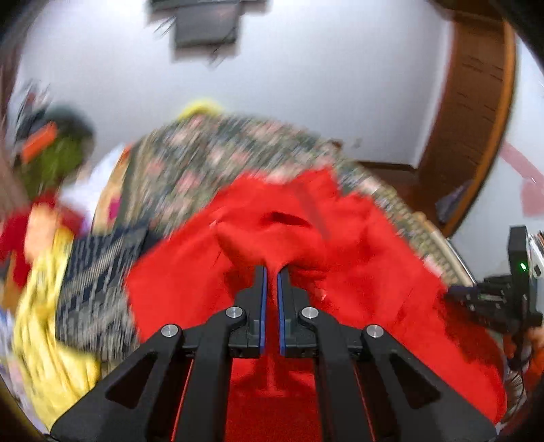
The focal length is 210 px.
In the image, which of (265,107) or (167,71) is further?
(265,107)

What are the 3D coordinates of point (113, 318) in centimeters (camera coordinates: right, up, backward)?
(-23.9, -14.9, -21.6)

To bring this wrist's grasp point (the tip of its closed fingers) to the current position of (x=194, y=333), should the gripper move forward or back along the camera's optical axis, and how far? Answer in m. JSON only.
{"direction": "back", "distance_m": 0.062}

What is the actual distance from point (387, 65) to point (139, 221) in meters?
1.91

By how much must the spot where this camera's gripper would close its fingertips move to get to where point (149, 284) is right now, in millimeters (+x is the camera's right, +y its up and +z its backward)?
(-172, -57, -112)

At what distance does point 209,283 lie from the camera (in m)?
0.24

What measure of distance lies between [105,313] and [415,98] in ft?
7.71

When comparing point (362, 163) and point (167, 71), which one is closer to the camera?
point (167, 71)

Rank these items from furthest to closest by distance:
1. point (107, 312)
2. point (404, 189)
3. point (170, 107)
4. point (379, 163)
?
point (379, 163)
point (404, 189)
point (170, 107)
point (107, 312)

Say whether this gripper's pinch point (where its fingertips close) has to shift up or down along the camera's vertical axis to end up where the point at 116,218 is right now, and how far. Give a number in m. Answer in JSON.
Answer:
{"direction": "up", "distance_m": 0.035}

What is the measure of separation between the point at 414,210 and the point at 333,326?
1.71 meters

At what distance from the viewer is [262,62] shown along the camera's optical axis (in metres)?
1.09

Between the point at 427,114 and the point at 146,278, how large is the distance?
2.46 m

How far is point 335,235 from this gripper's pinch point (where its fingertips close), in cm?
20.2

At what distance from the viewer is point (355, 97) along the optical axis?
135.7cm

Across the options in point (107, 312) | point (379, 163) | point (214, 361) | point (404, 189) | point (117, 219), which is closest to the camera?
point (214, 361)

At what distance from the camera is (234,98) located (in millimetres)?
1228

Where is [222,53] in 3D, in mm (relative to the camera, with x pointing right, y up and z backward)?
(-324, 1044, -990)

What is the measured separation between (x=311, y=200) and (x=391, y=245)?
0.16 metres

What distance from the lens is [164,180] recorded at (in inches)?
18.95

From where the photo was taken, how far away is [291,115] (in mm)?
1396

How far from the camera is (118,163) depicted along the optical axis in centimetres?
47.7

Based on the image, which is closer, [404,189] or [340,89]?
[340,89]

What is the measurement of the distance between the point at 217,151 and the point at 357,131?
1.47 meters

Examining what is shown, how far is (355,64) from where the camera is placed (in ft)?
3.79

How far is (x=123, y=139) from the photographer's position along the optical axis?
3.862 ft

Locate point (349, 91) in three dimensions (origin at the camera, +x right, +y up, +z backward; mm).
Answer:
(586, 976, -1315)
